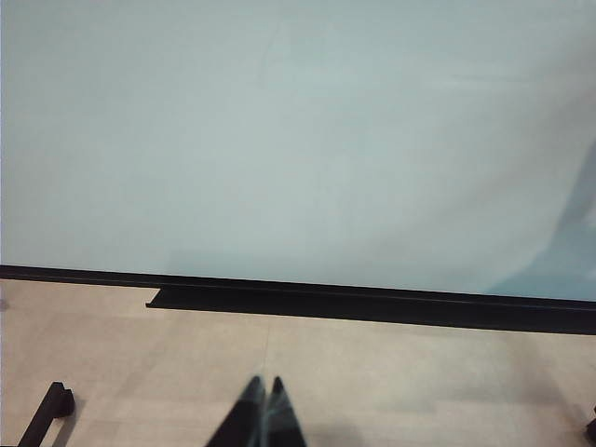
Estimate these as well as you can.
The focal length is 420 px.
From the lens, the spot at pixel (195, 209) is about 55.8 centimetres away.
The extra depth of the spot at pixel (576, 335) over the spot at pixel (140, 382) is 7.7 centimetres.
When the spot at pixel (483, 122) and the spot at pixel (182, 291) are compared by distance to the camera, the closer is the spot at pixel (483, 122).
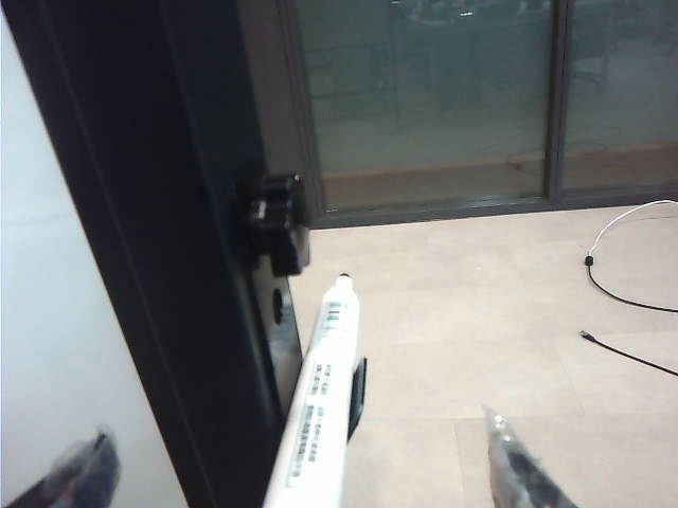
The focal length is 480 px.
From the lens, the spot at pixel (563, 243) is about 190.4 centimetres away.
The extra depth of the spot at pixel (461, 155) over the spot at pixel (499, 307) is 49.9 centimetres.
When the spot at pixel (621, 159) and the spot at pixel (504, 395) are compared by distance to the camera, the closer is the spot at pixel (504, 395).
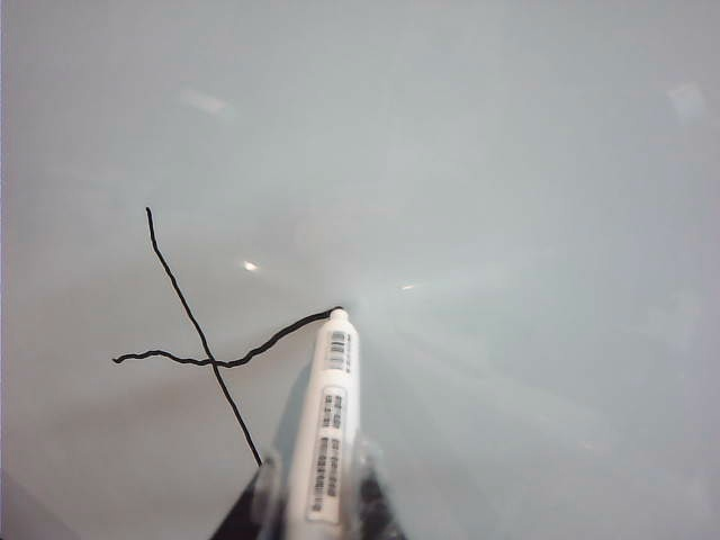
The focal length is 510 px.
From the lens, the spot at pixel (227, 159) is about 23.3 centimetres away.
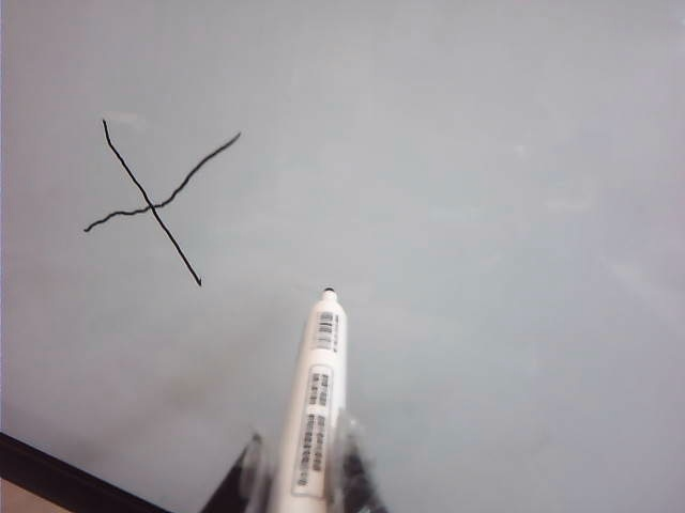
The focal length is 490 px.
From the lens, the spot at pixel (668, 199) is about 28.2 centimetres away.
